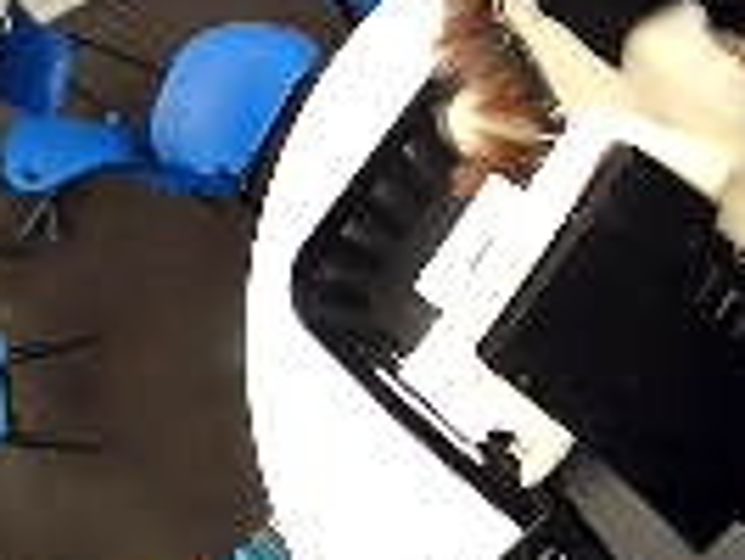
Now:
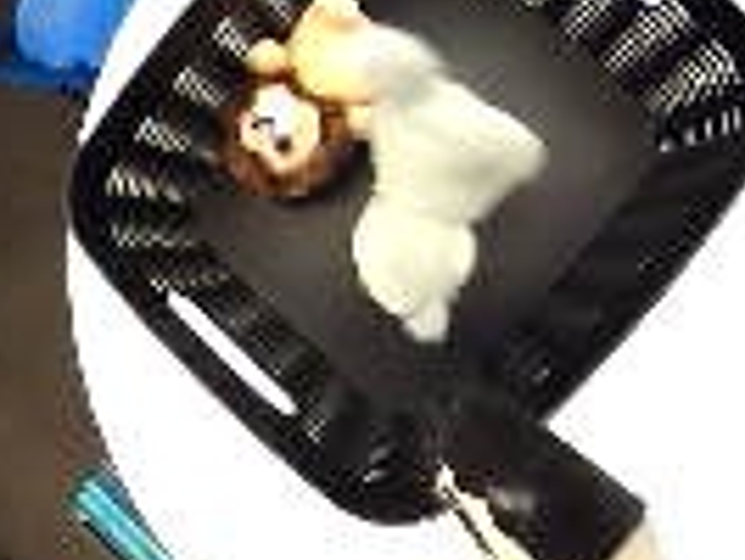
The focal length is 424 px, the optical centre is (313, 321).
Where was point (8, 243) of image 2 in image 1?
[138, 332]
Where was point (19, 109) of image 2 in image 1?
[152, 208]
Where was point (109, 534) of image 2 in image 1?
out of view
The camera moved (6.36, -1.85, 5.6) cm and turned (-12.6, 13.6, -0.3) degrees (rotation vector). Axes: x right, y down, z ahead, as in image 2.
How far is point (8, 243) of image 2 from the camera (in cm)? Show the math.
In image 1: (138, 332)
Lens distortion: too large to triangulate
Depth by eye ≈ 157.6 cm
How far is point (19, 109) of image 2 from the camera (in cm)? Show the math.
In image 1: (152, 208)
Lens distortion: too large to triangulate
Depth by eye ≈ 152.9 cm
